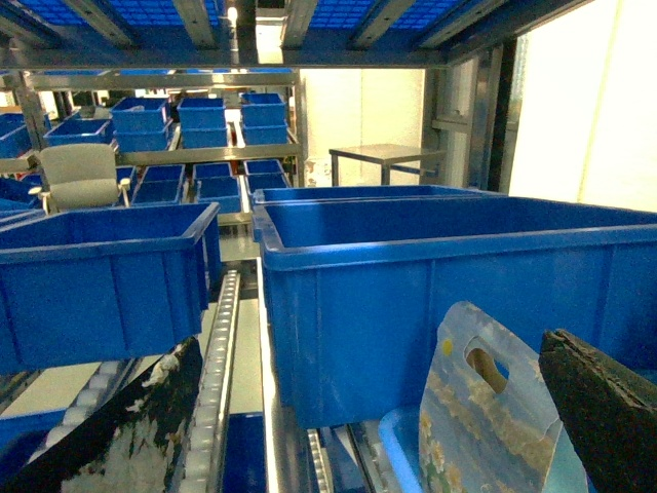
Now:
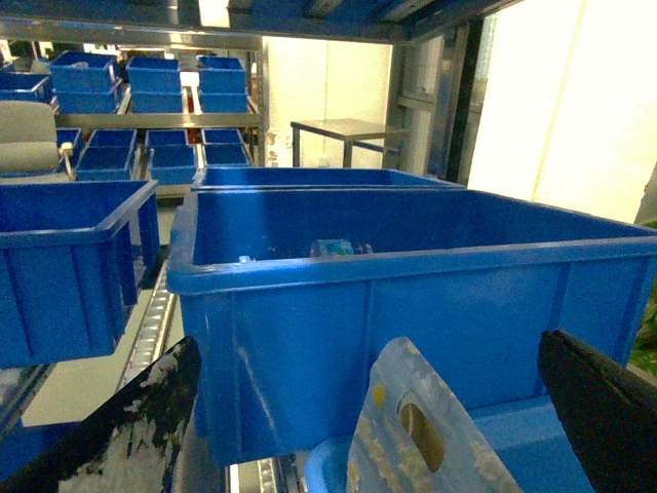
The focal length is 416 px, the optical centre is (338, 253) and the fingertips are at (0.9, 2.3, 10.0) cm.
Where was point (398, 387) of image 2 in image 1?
[464, 337]
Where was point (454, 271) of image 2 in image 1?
[505, 252]
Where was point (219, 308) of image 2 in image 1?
[306, 283]
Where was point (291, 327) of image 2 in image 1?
[365, 300]
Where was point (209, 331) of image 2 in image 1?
[298, 303]
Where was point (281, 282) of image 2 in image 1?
[358, 260]
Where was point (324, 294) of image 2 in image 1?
[393, 272]
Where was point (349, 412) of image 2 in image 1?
[412, 384]
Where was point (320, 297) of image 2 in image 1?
[389, 274]
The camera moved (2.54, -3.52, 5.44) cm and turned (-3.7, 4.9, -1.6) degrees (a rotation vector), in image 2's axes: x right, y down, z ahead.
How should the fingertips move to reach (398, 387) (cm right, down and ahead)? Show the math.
Same point in image 1: (464, 337)
Lens distortion: small
Without the rotation = (464, 337) rotated by (3.7, -4.9, 1.6) degrees = (423, 311)
Disparity in y = 311 - 387 = -76 px
Pixels from centre = 311 - 253 = 58 px
Depth = (focal length · move down - pixels from centre · move ahead) / disparity = (416 · (-3.52) - 58 · 5.44) / (-76) = (-1464.32 - 315.52) / (-76) = -1779.84 / (-76) = 23.4 cm
Right of the camera = (x - centre x) · depth / focal length = (398 - 338) · 23.4 / 416 = 3.4 cm
Down from the camera = (y - centre y) · depth / focal length = (387 - 253) · 23.4 / 416 = 7.5 cm
Offset = (right, down, depth) - fingertips = (3.4, 7.5, 23.4) - (0.9, 2.3, 10.0) = (2.5, 5.2, 13.4) cm
If I closed now, would that point be between the fingertips? no
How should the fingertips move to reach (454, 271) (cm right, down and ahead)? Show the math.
Same point in image 1: (505, 252)
Lens distortion: small
Without the rotation = (505, 252) rotated by (3.7, -4.9, 1.6) degrees = (466, 230)
Disparity in y = 230 - 271 = -41 px
Pixels from centre = 230 - 253 = -23 px
Depth = (focal length · move down - pixels from centre · move ahead) / disparity = (416 · (-3.52) - (-23) · 5.44) / (-41) = (-1464.32 - (-125.12)) / (-41) = -1339.2 / (-41) = 32.7 cm
Right of the camera = (x - centre x) · depth / focal length = (454 - 338) · 32.7 / 416 = 9.1 cm
Down from the camera = (y - centre y) · depth / focal length = (271 - 253) · 32.7 / 416 = 1.4 cm
Offset = (right, down, depth) - fingertips = (9.1, 1.4, 32.7) - (0.9, 2.3, 10.0) = (8.2, -0.9, 22.7) cm
If I closed now, would that point be between the fingertips? no
